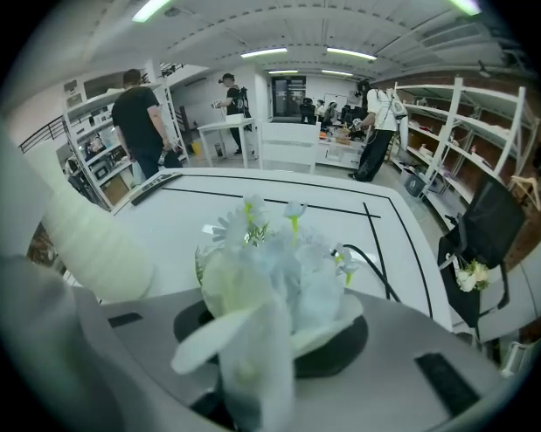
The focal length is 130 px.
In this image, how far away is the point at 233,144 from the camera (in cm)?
329.4

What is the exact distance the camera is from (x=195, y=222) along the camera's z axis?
8.67 inches

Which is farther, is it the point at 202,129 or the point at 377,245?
the point at 202,129

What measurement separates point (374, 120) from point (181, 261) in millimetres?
2065

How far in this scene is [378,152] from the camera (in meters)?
1.270

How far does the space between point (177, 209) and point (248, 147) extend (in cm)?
293.3

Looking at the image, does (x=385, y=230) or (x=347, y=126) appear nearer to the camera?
(x=385, y=230)

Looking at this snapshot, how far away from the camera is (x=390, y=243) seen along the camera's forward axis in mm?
166

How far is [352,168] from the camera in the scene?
1979 millimetres

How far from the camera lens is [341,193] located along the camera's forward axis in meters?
0.260

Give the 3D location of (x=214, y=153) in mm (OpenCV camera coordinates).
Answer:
(-1377, -1540, 2920)

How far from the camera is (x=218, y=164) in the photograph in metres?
2.399

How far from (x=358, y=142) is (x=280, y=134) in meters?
2.040

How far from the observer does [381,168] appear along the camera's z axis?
213.4cm

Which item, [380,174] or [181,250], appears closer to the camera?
[181,250]

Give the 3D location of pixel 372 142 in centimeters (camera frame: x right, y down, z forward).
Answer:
(129.6, -93.5, 128.5)

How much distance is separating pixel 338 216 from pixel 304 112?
13.965ft
